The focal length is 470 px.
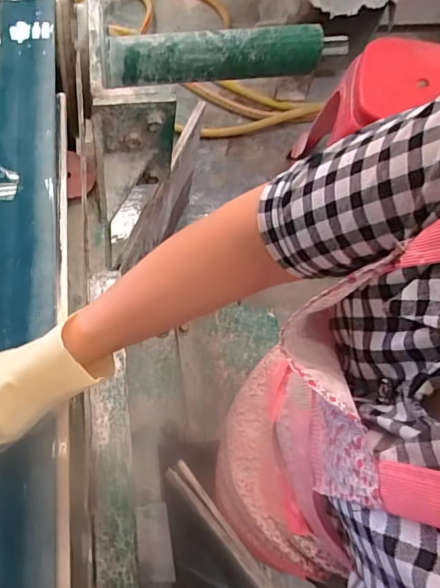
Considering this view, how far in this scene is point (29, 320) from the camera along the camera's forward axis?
514 millimetres

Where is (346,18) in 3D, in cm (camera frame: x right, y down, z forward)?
(35.9, -83.7, 152.5)

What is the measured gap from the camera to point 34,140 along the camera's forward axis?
2.054 feet

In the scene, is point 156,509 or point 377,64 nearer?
point 156,509

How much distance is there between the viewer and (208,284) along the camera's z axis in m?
0.344

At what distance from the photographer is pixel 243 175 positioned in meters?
1.599

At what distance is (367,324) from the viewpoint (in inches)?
11.50

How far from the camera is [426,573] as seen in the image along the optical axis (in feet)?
0.701

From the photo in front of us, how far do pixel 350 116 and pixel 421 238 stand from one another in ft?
3.369

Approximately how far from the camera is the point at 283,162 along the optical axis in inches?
64.98

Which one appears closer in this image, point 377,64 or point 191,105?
point 377,64

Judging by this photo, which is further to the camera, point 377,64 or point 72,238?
point 377,64

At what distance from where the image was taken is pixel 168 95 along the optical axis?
28.58 inches

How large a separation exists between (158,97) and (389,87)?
0.704 metres

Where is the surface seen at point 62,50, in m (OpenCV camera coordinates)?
(-0.276, -0.420, 0.769)

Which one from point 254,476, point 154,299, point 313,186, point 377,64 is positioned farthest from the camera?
point 377,64

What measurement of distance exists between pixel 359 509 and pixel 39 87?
0.685 m

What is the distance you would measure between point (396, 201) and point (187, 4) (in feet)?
6.747

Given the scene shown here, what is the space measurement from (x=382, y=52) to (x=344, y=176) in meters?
1.152

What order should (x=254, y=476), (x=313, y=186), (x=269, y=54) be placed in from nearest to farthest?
(x=313, y=186)
(x=254, y=476)
(x=269, y=54)

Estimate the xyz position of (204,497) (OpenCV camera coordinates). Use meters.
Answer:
(-0.024, 0.237, 0.544)

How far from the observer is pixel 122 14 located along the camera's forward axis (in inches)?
73.54

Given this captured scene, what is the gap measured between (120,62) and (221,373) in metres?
0.620
